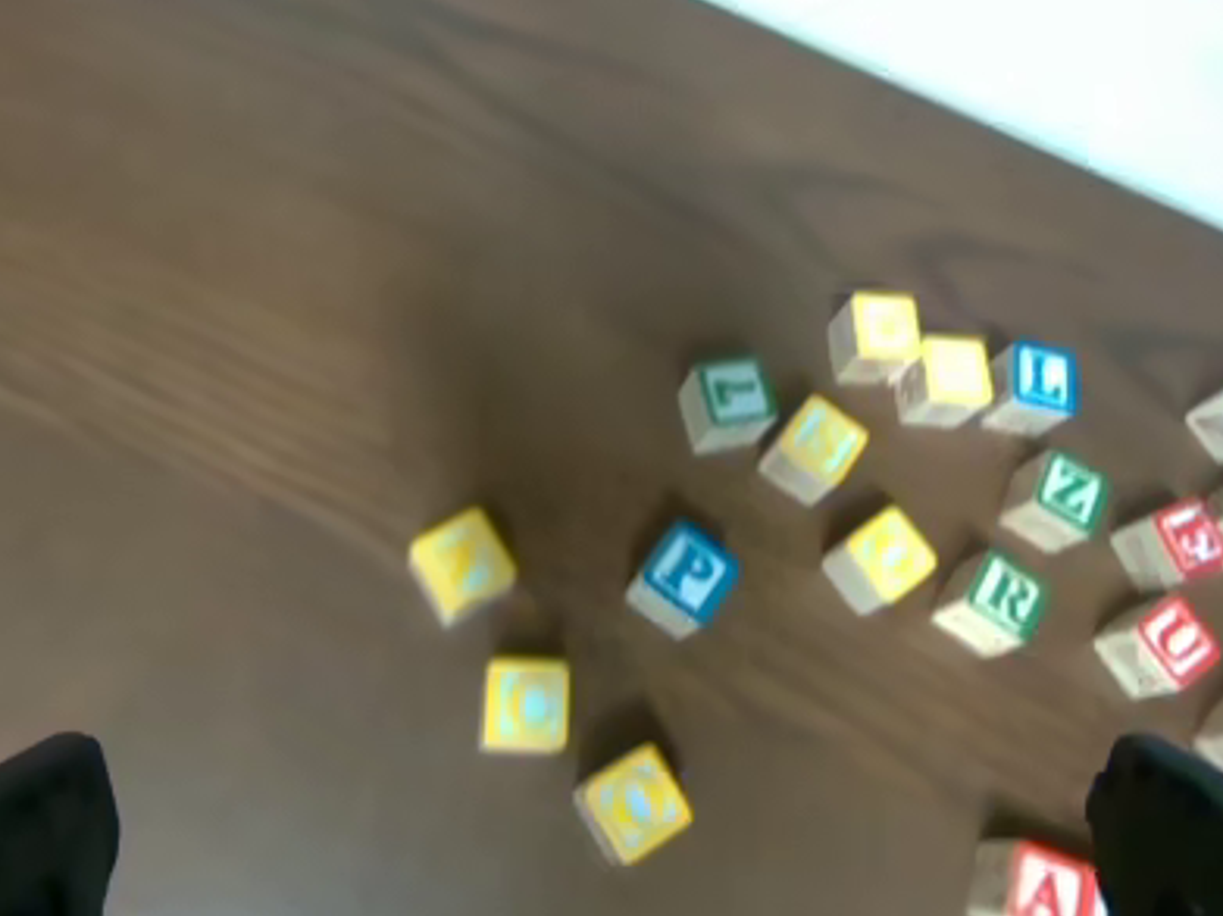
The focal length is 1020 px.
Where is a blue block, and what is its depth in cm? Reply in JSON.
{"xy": [689, 570], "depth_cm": 39.3}
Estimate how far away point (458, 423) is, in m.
0.431
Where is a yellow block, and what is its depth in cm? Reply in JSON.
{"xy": [520, 679], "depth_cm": 36.7}
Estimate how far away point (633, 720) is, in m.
0.398
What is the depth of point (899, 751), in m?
0.412
